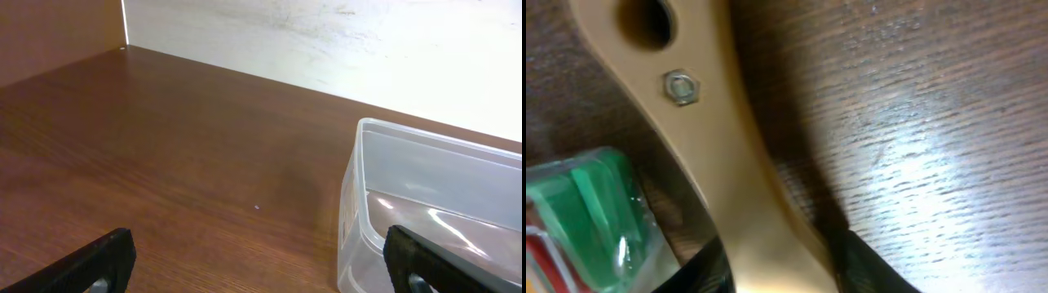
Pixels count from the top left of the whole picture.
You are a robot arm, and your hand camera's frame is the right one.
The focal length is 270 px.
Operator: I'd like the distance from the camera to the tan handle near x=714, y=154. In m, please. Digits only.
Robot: 0.065
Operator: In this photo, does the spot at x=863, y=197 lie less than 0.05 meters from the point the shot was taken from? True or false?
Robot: False.
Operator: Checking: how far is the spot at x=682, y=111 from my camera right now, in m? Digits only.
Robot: 0.061
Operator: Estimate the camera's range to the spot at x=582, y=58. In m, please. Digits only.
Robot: 0.067
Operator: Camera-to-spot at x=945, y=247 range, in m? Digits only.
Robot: 0.101
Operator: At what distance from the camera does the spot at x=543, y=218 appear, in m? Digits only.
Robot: 0.061
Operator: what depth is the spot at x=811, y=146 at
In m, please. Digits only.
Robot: 0.080
